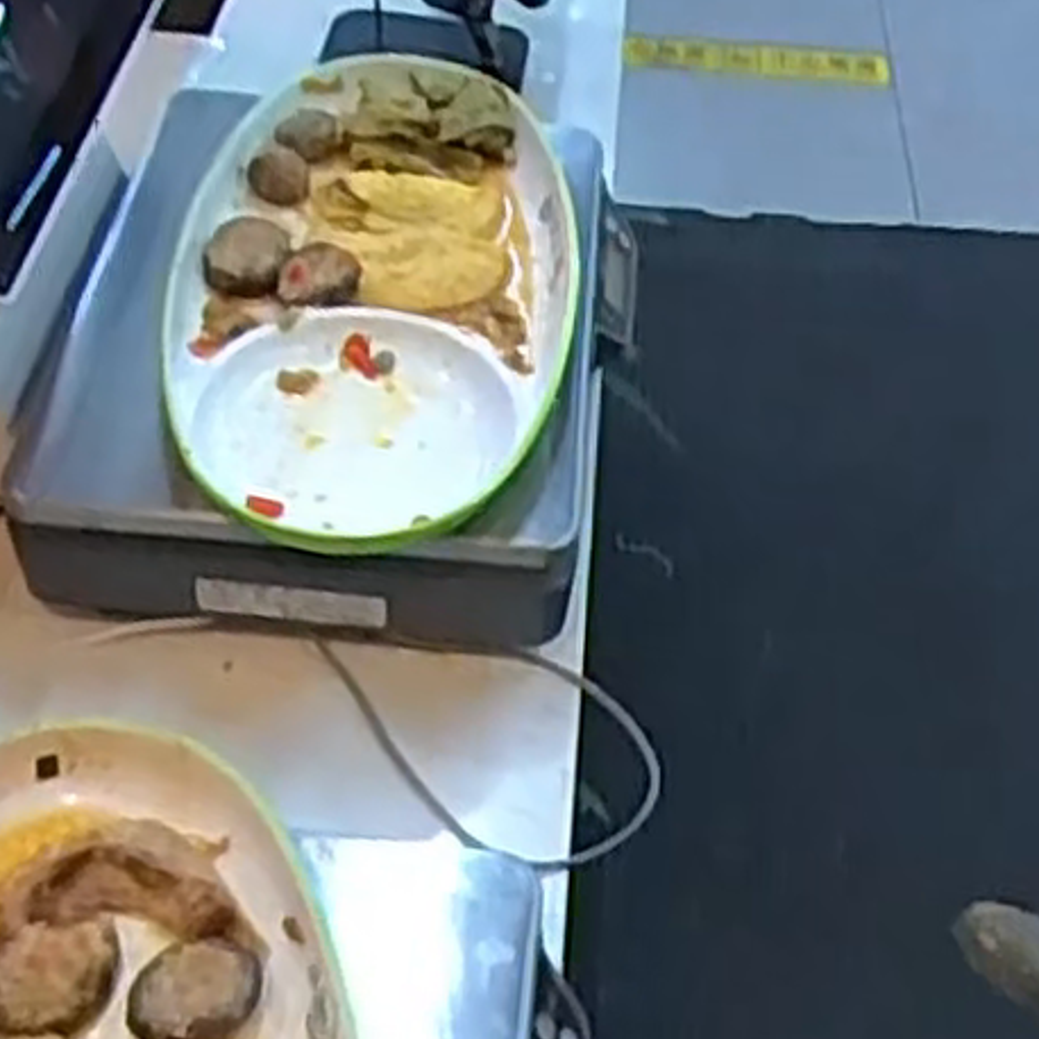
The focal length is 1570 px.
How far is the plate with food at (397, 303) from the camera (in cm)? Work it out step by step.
Endpoints: (369, 54), (369, 550)
Actual size ≈ 24.4 cm
Size in pixels = 550 - 54 = 496 px
Distance from the camera = focal length * actual size / size in pixels = 1570 * 24.4 / 496 = 77.2 cm
